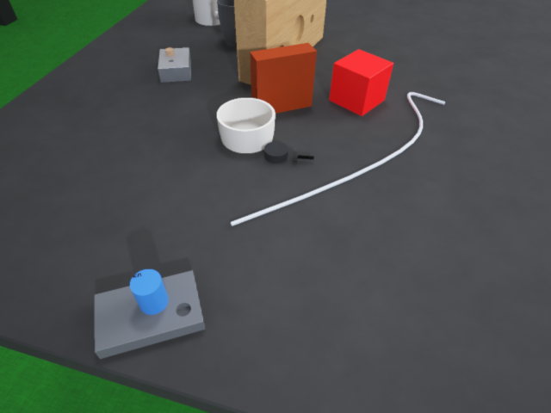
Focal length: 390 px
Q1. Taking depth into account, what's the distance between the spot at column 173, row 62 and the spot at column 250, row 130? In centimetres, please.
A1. 24 centimeters

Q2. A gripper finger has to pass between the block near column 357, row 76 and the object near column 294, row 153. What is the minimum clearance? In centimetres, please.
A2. 13 centimeters

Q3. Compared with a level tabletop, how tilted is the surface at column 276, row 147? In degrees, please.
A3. 0 deg

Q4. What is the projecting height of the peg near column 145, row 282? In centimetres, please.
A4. 3 centimeters

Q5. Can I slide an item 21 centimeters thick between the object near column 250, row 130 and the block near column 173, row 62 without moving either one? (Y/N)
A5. N

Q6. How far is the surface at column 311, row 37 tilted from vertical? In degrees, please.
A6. 0 deg

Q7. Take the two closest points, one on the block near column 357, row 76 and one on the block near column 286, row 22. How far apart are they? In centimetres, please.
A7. 10 centimeters

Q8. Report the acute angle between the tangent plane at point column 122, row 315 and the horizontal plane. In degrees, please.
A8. 0 deg

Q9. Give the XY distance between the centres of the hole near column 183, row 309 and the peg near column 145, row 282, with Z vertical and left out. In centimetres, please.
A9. 3 centimeters

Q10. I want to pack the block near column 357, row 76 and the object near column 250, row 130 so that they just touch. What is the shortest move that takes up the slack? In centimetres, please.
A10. 12 centimeters

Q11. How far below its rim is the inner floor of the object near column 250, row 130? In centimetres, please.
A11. 3 centimeters

